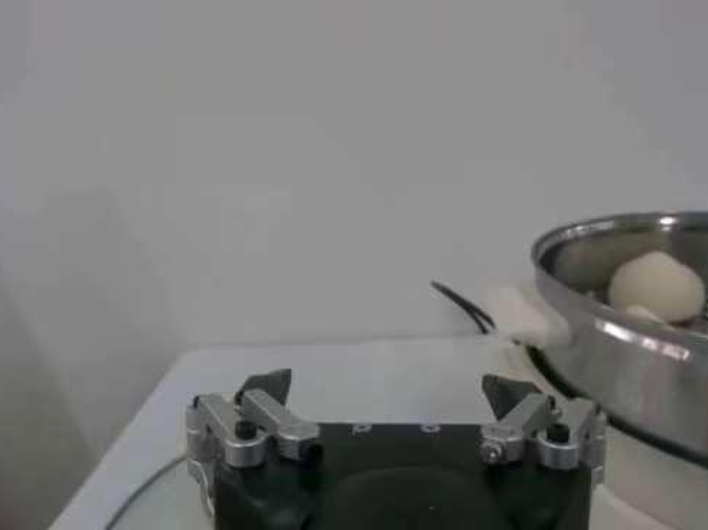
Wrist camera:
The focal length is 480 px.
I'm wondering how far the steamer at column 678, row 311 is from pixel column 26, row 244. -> about 78.5cm
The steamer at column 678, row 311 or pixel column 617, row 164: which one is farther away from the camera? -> pixel column 617, row 164
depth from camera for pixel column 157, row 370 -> about 73.4cm
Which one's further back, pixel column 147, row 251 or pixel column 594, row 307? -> pixel column 147, row 251
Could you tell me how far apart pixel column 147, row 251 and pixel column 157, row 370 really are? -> about 19.3cm
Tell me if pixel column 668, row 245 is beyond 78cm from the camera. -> no
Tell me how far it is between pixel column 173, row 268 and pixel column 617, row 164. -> about 61.9cm
